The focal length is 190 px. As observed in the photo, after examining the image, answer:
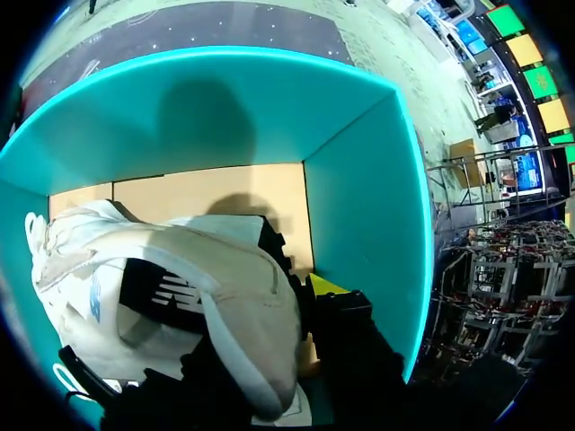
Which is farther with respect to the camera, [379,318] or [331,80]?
[379,318]

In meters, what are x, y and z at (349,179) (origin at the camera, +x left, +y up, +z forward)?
(-0.041, 0.019, 0.128)

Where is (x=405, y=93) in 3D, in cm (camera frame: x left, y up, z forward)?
(-123.1, 122.3, 151.9)

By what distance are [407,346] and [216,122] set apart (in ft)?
0.574

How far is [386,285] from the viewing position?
0.099 meters

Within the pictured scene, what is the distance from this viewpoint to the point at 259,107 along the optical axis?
0.088 meters

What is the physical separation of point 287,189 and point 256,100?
0.116 m

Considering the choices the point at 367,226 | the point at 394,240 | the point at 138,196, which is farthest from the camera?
the point at 138,196

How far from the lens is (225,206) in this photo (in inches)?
6.71

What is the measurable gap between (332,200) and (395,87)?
9.9cm

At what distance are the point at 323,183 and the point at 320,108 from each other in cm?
7.6

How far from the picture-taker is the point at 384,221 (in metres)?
0.100

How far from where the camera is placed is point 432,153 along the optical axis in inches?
61.28

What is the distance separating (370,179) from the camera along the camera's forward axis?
10.8cm

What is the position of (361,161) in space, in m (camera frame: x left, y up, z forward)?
(-0.045, 0.029, 0.113)

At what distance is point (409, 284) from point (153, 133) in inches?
6.62

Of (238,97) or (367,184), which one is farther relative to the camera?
(367,184)

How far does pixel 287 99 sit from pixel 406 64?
295.6 cm

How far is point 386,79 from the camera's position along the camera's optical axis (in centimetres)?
7.5

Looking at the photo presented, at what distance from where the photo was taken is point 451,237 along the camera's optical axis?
1.592m

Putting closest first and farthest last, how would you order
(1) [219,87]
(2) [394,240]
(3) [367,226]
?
(1) [219,87] < (2) [394,240] < (3) [367,226]

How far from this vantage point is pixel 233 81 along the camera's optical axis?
0.065 metres

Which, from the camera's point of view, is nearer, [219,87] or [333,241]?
[219,87]
